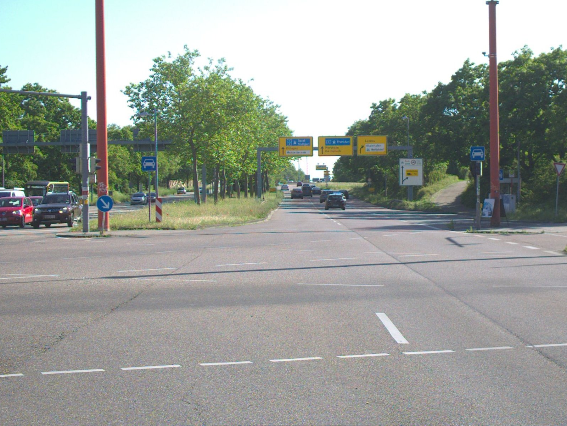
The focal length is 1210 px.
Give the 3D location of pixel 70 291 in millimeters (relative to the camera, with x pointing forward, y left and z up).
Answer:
(18905, 3321, -1209)

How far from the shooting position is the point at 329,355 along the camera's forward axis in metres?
11.8

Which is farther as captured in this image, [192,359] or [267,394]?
[192,359]

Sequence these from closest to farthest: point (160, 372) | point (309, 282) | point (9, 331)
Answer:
point (160, 372), point (9, 331), point (309, 282)

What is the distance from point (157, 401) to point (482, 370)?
3.15m

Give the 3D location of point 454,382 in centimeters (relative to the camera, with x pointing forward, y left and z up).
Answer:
(1029, -145, -142)

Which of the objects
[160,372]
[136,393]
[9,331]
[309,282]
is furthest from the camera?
[309,282]

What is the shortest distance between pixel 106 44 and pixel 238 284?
96.1ft

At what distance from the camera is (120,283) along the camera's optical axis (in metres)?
20.4

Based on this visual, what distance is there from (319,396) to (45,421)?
2219mm

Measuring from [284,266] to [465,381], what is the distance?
15034 millimetres

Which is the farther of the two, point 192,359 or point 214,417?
point 192,359

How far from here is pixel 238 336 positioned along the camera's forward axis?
1320cm

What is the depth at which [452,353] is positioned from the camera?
470 inches

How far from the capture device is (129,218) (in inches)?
1975

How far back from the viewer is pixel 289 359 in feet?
37.8

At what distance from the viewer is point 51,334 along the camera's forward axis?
1317 cm

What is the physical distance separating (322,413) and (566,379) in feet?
8.69

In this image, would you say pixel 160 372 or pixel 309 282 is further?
pixel 309 282

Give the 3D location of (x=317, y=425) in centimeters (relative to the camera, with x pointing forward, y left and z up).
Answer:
(830, -23, -144)

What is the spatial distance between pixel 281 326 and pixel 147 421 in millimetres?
5813

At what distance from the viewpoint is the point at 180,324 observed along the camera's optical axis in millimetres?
14234

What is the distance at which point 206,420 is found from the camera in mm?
8471
